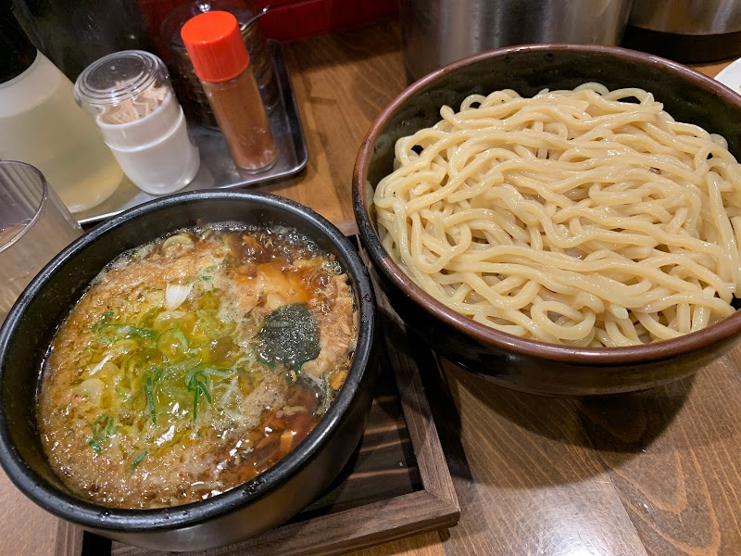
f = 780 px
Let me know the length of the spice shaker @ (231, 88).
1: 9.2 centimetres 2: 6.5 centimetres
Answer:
1: 9.2 centimetres
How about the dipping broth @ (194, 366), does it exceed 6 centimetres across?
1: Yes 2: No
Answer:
1: Yes
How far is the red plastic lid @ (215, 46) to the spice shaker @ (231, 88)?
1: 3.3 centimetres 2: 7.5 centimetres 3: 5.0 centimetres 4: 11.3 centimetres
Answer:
1: 3.3 centimetres
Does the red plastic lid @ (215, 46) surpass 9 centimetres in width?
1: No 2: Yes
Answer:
1: No
